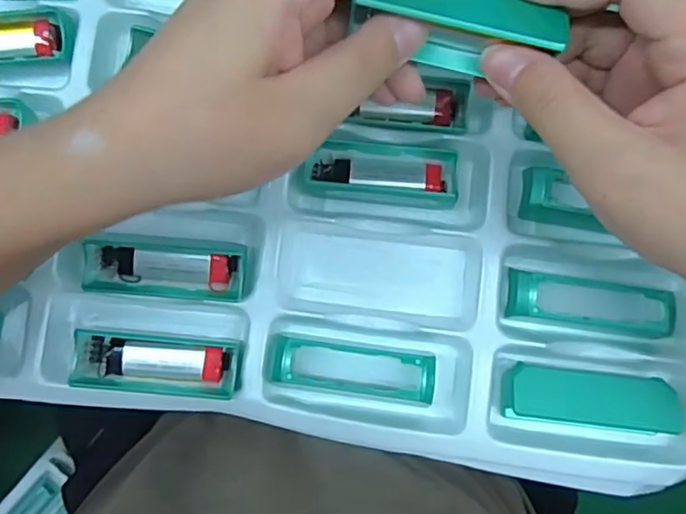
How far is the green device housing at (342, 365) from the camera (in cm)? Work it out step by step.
Edge pixels: (268, 358), (434, 381)
Actual size ≈ 8.1 cm
Apparent size = √((434 − 268)² + (381 − 358)²) = 168 px
Focal length ≈ 620 px
Depth = focal length × actual size ÷ apparent size = 620 × 8.1 ÷ 168 = 29.9 cm
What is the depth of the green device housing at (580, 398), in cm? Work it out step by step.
Edge pixels: (503, 388), (682, 409)
Actual size ≈ 8.7 cm
Apparent size = √((682 − 503)² + (409 − 388)²) = 180 px
Depth = focal length × actual size ÷ apparent size = 620 × 8.7 ÷ 180 = 30.0 cm
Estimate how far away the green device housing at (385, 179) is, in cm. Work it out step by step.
Edge pixels: (298, 174), (456, 187)
Actual size ≈ 8.4 cm
Apparent size = √((456 − 298)² + (187 − 174)²) = 159 px
Depth = focal length × actual size ÷ apparent size = 620 × 8.4 ÷ 159 = 32.8 cm
